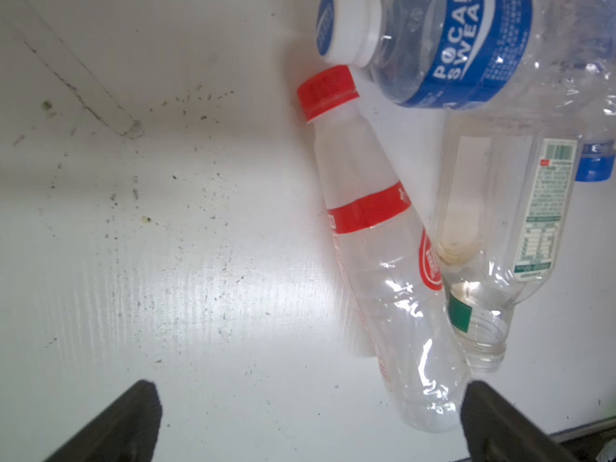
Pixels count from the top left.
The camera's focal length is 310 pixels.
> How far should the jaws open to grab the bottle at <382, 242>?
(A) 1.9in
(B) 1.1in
A
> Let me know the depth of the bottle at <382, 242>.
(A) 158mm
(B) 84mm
A
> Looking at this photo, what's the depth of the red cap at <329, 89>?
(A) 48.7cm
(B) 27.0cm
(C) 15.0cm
C
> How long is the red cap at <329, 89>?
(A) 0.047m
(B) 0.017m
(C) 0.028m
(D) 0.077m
C
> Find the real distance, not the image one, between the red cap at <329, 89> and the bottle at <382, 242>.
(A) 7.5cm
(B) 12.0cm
A
